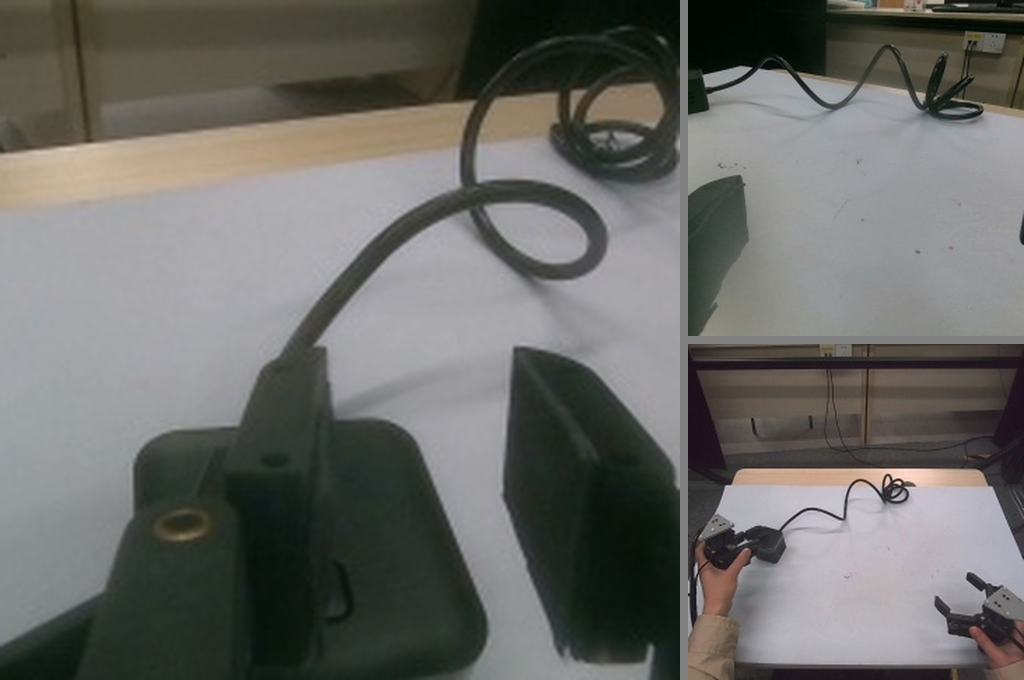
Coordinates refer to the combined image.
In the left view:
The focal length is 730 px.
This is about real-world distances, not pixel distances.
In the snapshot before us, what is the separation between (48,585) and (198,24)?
1419mm

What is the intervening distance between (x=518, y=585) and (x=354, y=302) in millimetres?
133

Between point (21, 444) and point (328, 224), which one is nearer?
point (21, 444)

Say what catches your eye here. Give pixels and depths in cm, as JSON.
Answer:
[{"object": "block", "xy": [395, 544], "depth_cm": 13.5}]

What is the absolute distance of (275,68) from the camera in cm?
155.3

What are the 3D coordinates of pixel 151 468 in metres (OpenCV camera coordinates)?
(-0.036, 0.025, 0.138)

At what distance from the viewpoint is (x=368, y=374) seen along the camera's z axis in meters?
0.260

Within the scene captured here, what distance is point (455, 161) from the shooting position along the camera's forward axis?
0.401 meters

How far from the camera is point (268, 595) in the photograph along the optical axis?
0.259 feet

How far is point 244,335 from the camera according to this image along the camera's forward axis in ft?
0.884

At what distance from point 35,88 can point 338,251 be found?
1219mm

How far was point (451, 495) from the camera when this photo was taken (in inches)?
8.76

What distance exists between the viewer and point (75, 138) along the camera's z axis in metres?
1.413

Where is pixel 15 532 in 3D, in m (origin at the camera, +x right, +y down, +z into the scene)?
(-0.089, 0.052, 0.196)

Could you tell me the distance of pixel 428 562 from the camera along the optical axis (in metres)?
0.134

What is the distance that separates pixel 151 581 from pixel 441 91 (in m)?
1.869

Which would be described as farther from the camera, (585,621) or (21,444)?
(21,444)

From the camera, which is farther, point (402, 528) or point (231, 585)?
point (402, 528)
